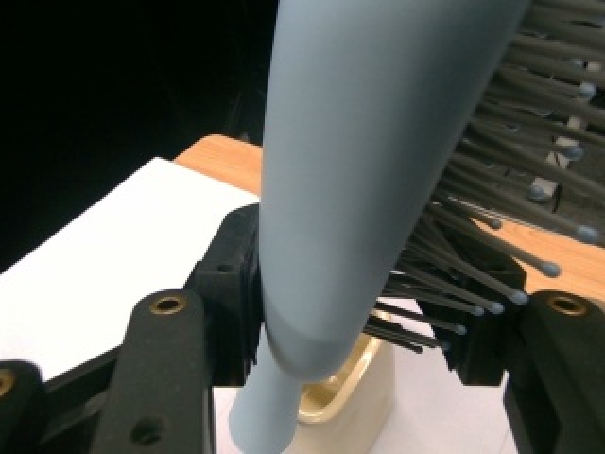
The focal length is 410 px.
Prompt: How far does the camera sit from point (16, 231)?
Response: 1.056 metres

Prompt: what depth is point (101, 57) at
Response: 1.119 metres

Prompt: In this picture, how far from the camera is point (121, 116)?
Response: 1.224 metres

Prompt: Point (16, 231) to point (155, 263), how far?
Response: 0.841 metres

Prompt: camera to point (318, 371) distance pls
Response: 0.090 metres

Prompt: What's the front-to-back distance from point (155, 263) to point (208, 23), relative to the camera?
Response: 0.928 metres

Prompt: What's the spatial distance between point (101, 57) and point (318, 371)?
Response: 1.266 metres

